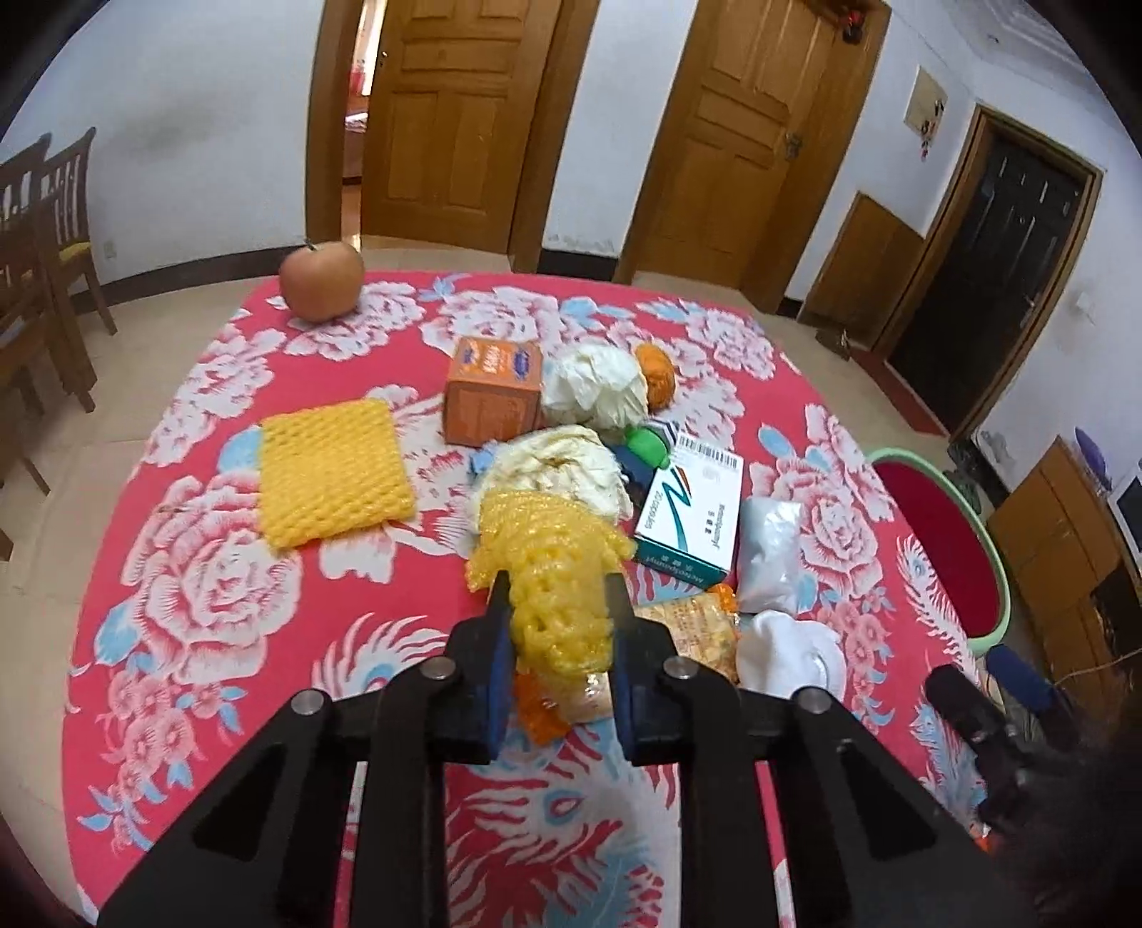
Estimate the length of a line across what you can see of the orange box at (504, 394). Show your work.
True span ≈ 4.7 cm
Opposite edges: (445, 389), (539, 398)
Span in pixels = √((539 − 445)² + (398 − 389)²) = 94 px
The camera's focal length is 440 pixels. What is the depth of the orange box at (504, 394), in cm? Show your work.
Depth = focal length × true span / span in pixels = 440 × 4.7 / 94 = 22.0 cm
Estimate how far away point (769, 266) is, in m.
1.998
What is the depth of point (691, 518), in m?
0.207
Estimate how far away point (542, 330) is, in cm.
34.0
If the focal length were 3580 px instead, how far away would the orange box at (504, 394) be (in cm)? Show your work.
Depth = focal length × true span / span in pixels = 3580 × 4.7 / 94 = 179.0 cm
